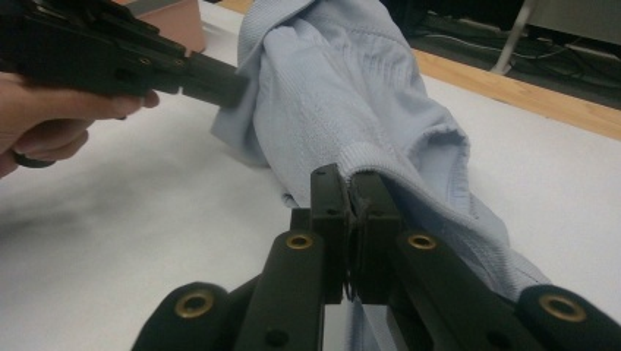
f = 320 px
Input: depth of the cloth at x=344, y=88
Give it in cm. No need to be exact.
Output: It's about 17 cm away.
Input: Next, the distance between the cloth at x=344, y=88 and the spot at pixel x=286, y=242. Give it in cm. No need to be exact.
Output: Around 12 cm, point to point.
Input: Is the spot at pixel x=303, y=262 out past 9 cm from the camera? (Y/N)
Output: N
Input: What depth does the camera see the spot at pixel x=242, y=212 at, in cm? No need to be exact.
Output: Maybe 25 cm.
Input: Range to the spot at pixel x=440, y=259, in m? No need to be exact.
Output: The spot at pixel x=440, y=259 sits about 0.06 m away.
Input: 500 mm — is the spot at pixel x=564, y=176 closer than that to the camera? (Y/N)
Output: Y
